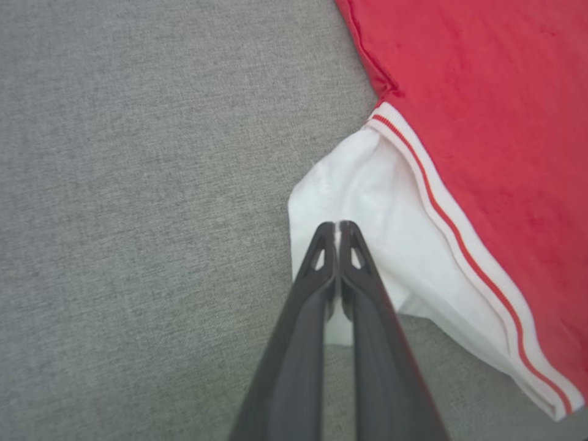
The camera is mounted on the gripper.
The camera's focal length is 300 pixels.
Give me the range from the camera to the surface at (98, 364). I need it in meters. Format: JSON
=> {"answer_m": 0.121}
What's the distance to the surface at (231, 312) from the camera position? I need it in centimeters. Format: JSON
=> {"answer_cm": 12.9}
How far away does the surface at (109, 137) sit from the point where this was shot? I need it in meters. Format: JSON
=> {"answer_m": 0.138}
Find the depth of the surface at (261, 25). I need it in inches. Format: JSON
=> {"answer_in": 6.3}
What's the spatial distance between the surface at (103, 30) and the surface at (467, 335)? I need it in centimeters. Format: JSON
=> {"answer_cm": 23.0}
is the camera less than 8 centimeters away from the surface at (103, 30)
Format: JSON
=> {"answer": false}
